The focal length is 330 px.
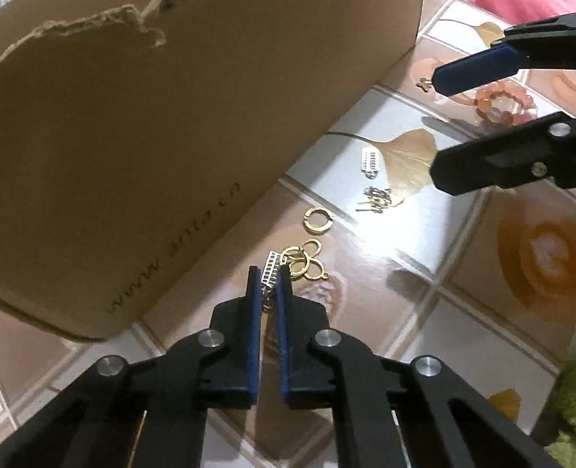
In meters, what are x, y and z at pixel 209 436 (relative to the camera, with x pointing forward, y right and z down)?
(0.104, -0.028, 0.078)

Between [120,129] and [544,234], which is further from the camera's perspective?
[544,234]

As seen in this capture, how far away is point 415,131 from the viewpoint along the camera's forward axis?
16.8 centimetres

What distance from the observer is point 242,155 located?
11.9cm

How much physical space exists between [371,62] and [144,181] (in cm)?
14.6

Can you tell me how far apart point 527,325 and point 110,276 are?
16.9 cm

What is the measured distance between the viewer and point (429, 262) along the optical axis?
131mm

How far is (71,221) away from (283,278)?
7.3cm

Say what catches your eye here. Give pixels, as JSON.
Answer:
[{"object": "orange bead bracelet", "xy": [501, 101]}, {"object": "single gold hoop", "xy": [315, 218]}]

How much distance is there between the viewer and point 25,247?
2.49 inches

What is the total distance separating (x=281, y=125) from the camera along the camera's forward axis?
12.9cm

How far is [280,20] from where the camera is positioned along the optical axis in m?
0.088

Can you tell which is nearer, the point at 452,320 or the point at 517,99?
the point at 452,320

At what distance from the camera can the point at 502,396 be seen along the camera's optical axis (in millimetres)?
99

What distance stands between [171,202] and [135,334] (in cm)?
6.5

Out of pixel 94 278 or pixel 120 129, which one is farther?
pixel 94 278

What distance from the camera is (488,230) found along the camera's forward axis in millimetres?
135

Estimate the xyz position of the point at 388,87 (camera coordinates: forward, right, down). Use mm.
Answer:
(188, 67, -93)
